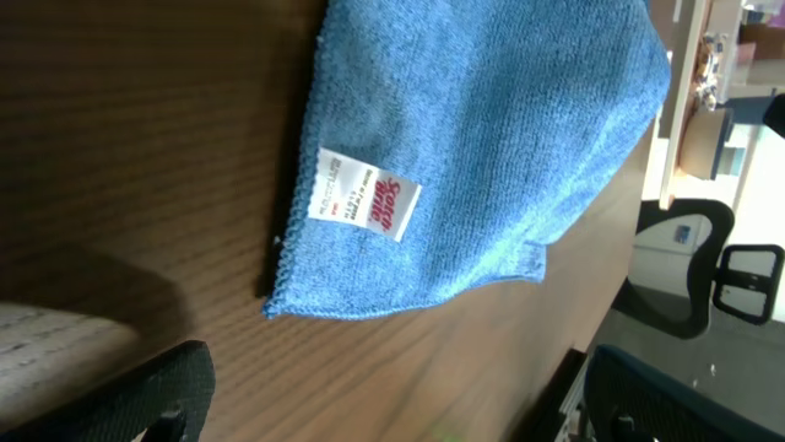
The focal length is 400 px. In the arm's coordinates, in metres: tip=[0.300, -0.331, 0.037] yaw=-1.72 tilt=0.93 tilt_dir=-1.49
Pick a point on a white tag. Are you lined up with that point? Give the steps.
White tag: pixel (363, 197)
Where the gripper would land if lowered vertically: (284, 312)
Error right in the picture ≈ 0.029 m
Error up in the picture ≈ 0.032 m
Picture right, in the arm's axes = (cos(yaw), sin(yaw)) = (cos(-1.72), sin(-1.72)) = (-0.149, -0.989)
Picture up, in the arm's axes = (-sin(yaw), cos(yaw)) = (0.989, -0.149)
Move = error right * picture right + error up * picture up = 0.029 * (-0.149, -0.989) + 0.032 * (0.989, -0.149) = (0.027, -0.033) m
Goal = tip + move = (0.300, -0.331) + (0.027, -0.033) = (0.327, -0.364) m
Distance to move = sqrt(0.027^2 + (-0.033)^2) = 0.043 m
Lined up (within 0.02 m)? 0.043 >= 0.02, so no
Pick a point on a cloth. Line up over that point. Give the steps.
Cloth: pixel (492, 97)
Where the gripper would land if lowered vertically: (284, 312)
Error right in the picture ≈ 0.107 m
Error up in the picture ≈ 0.065 m
Picture right, in the arm's axes = (cos(yaw), sin(yaw)) = (cos(-1.72), sin(-1.72)) = (-0.149, -0.989)
Picture up, in the arm's axes = (-sin(yaw), cos(yaw)) = (0.989, -0.149)
Move = error right * picture right + error up * picture up = 0.107 * (-0.149, -0.989) + 0.065 * (0.989, -0.149) = (0.048, -0.116) m
Goal = tip + move = (0.300, -0.331) + (0.048, -0.116) = (0.348, -0.447) m
Distance to move = sqrt(0.048^2 + (-0.116)^2) = 0.126 m
Lined up already (within 0.02 m)? 0.126 >= 0.02, so no
